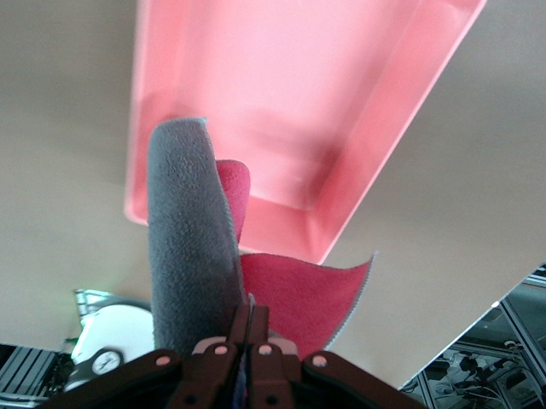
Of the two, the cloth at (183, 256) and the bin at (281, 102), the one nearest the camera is the cloth.
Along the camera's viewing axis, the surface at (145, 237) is 54.0 cm out.
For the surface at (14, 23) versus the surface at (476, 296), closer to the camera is the surface at (14, 23).
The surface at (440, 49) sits 27.6 cm from the camera.
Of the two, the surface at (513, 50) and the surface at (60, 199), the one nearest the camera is the surface at (513, 50).
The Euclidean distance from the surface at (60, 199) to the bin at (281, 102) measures 36.7 cm.
